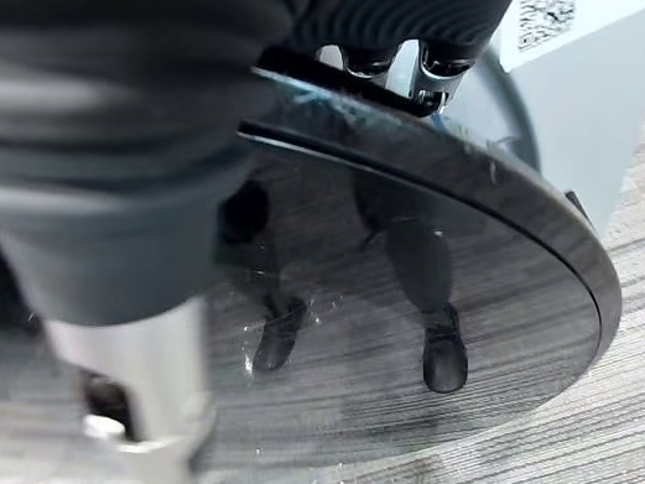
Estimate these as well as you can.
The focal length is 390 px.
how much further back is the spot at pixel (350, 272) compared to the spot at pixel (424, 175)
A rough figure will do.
roughly 1 inch
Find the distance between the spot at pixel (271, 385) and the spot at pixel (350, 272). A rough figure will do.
roughly 4 inches
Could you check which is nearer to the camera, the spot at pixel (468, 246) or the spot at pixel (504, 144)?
the spot at pixel (468, 246)
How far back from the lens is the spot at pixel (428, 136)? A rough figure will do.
roughly 4 inches
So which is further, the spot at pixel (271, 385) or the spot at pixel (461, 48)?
the spot at pixel (271, 385)
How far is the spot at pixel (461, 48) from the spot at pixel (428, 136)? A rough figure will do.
roughly 1 inch
